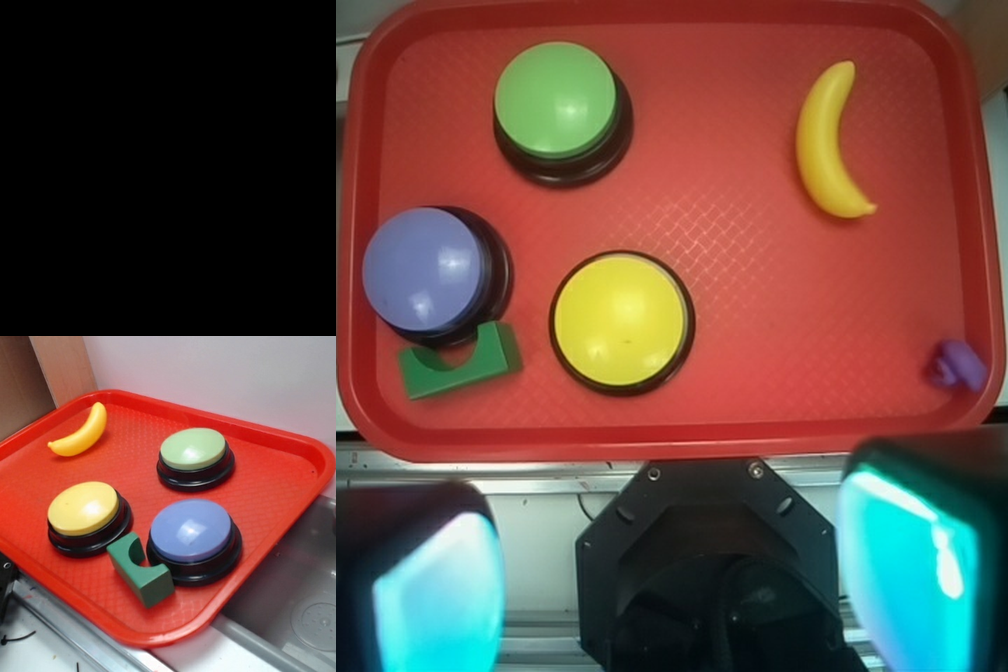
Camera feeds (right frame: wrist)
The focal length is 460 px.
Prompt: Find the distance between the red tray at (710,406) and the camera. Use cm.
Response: Roughly 27.4 cm from the viewpoint.

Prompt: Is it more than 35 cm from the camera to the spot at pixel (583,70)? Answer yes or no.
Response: No.

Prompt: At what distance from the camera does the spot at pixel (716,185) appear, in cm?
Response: It's roughly 28.2 cm from the lens.

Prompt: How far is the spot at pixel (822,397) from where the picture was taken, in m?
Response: Approximately 0.276 m.

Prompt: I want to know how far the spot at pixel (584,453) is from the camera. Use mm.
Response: About 257 mm.

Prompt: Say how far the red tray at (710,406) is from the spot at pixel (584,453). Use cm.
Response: Around 7.8 cm, point to point.

